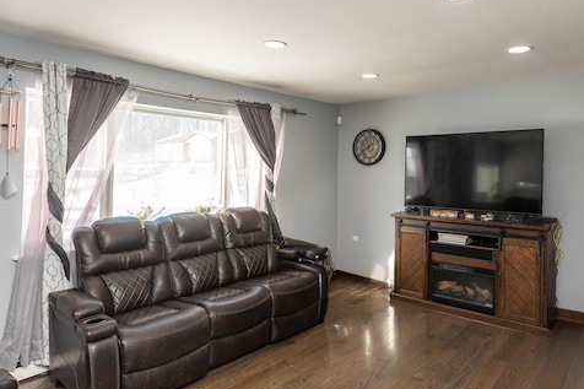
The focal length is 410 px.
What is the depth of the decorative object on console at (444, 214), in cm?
461.7
